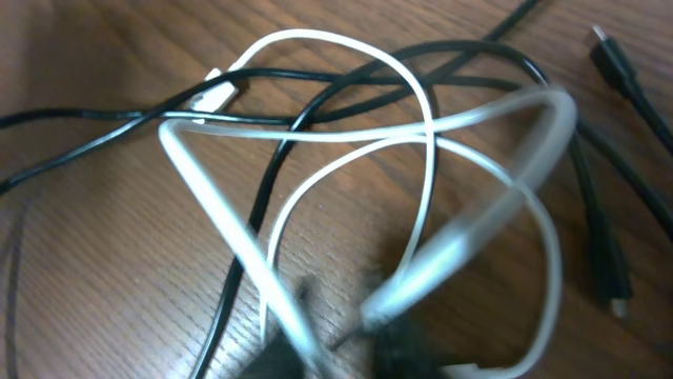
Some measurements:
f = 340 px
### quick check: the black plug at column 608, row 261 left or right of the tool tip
right

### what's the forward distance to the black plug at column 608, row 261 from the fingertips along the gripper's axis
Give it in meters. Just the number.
0.027

